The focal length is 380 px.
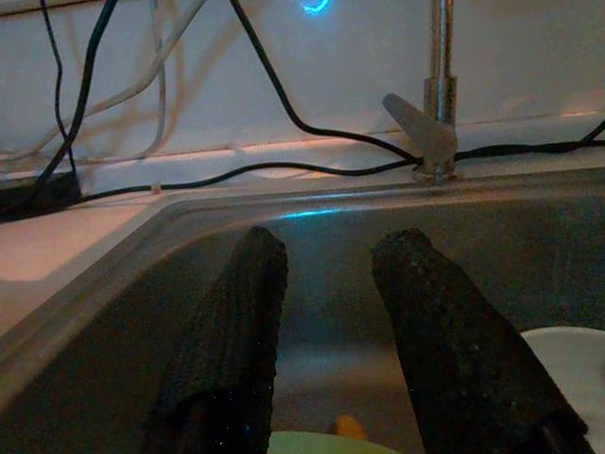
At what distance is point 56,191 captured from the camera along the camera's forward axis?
411 millimetres

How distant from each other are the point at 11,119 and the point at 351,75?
0.370 meters

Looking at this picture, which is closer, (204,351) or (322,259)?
(204,351)

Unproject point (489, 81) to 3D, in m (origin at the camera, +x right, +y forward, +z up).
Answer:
(0.182, 0.362, 0.136)

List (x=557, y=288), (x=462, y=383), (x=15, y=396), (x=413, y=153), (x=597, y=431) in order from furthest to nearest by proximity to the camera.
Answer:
(x=413, y=153) → (x=557, y=288) → (x=597, y=431) → (x=15, y=396) → (x=462, y=383)

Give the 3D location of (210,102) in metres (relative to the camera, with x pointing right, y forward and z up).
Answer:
(-0.095, 0.394, 0.126)

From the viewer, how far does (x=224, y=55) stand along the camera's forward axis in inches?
14.52

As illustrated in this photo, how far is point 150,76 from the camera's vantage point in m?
0.323

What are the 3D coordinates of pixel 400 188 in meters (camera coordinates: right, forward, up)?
(0.089, 0.339, 0.031)

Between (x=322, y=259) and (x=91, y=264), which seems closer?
(x=91, y=264)

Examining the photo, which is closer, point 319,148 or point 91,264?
point 91,264

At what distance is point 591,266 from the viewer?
12.01 inches

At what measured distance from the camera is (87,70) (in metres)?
0.317

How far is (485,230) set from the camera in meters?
0.314

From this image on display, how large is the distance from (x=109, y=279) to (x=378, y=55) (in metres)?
0.296

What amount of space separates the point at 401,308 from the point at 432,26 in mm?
300

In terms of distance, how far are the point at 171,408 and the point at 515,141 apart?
0.411 metres

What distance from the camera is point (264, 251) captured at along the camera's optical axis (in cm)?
8.7

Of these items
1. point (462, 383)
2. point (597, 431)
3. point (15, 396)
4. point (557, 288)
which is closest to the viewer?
point (462, 383)

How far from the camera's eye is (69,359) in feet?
0.644

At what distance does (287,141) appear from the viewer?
0.406 m

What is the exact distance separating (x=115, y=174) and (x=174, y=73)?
13.6cm

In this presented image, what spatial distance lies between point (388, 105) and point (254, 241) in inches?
9.62
